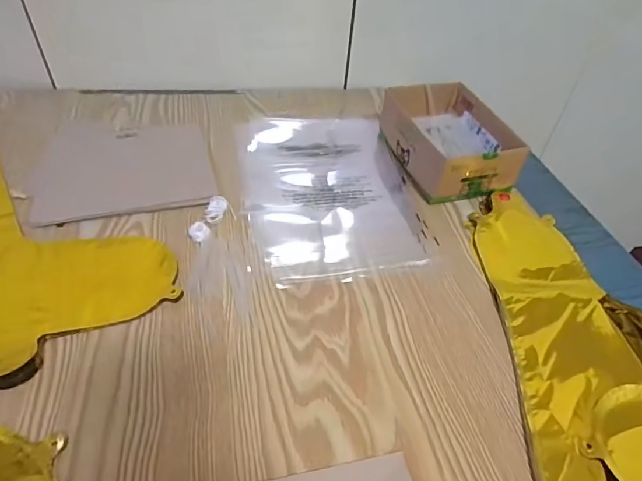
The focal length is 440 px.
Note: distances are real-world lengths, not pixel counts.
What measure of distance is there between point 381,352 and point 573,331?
0.193 metres

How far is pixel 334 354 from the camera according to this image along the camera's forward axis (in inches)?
15.81

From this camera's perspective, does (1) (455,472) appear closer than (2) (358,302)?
Yes

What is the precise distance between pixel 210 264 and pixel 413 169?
0.981ft

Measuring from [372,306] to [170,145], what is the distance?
362 mm

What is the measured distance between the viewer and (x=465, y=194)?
568mm

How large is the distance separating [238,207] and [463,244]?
0.270 m

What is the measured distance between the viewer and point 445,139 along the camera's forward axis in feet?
2.092

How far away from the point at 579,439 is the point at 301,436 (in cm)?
22.4

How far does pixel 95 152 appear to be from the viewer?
58.5cm

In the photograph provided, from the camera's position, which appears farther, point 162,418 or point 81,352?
point 81,352

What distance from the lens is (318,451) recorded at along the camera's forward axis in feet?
1.117

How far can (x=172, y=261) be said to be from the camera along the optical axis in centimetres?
46.4

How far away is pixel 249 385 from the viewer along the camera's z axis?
376 mm

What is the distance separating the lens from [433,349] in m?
0.414

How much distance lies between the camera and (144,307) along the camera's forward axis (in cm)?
42.5

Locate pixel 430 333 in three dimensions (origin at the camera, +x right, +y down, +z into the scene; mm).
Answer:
(105, 90, 426)

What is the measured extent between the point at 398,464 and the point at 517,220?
342mm

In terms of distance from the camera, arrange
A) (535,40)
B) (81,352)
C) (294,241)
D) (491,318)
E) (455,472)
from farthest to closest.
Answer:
(535,40), (294,241), (491,318), (81,352), (455,472)

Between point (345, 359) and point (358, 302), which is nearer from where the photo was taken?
point (345, 359)

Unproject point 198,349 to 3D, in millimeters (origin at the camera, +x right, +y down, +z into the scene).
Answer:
(-109, 97, 398)

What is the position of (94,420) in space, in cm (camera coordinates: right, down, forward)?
(-17.6, 14.0, 34.8)

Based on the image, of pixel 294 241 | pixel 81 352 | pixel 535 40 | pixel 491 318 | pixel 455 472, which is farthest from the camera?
pixel 535 40
